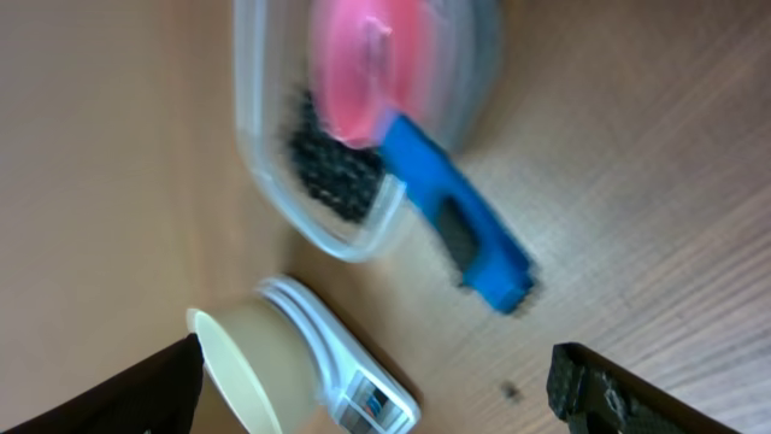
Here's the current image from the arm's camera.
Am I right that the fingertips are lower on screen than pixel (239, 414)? No.
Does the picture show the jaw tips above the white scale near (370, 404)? Yes.
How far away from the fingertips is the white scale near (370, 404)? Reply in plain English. The separation between the fingertips and the white scale measures 12.9 inches.
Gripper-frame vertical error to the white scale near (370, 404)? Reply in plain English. The up/down move of the end effector in its own frame that lines it up with the white scale near (370, 404) is 10.2 inches down.
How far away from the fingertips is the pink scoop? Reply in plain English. The separation between the fingertips and the pink scoop measures 5.8 inches.
